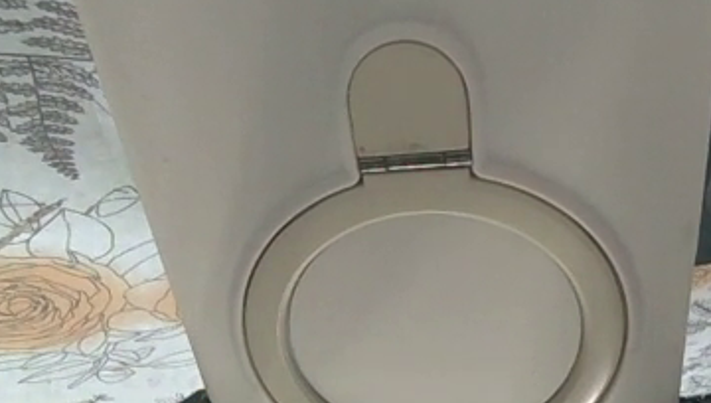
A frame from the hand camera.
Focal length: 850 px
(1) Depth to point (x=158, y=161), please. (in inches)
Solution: 4.4 inches
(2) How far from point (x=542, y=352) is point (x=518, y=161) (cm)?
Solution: 3.2 centimeters
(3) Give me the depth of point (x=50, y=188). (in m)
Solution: 0.157 meters
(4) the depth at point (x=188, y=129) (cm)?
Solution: 10.8 centimeters
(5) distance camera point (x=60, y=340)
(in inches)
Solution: 7.9 inches
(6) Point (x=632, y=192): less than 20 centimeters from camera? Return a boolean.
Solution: true
